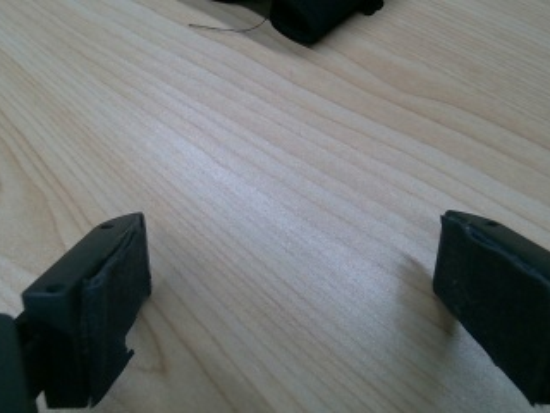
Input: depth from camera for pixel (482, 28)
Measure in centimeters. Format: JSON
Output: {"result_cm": 16.1}
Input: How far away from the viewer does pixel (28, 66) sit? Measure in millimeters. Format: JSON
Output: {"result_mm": 142}
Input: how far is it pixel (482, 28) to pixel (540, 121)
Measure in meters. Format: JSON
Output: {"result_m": 0.052}
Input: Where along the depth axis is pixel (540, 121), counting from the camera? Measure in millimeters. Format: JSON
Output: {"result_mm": 136}
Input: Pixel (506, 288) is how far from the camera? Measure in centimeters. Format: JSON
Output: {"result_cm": 6.8}
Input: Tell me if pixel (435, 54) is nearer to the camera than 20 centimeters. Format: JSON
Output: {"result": true}
